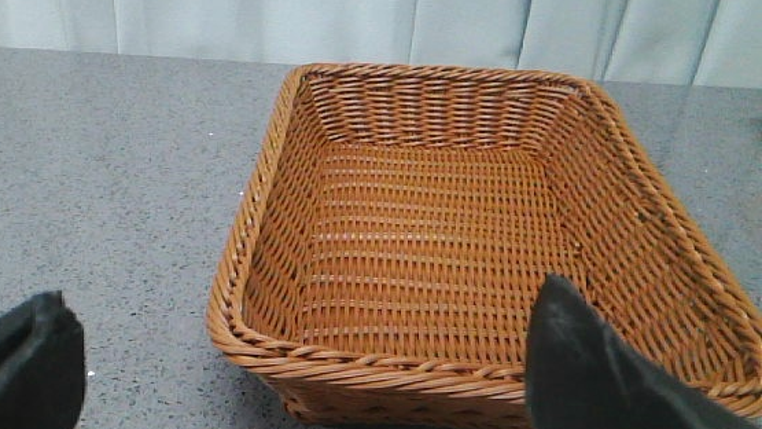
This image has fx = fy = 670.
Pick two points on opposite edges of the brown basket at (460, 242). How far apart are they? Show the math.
True span ≈ 24.4 cm
Edges: (230, 238), (720, 259)
Span in pixels = √((720 - 230)² + (259 - 238)²) = 490 px
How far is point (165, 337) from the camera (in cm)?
36.9
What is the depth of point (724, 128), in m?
0.633
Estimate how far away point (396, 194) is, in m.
0.487
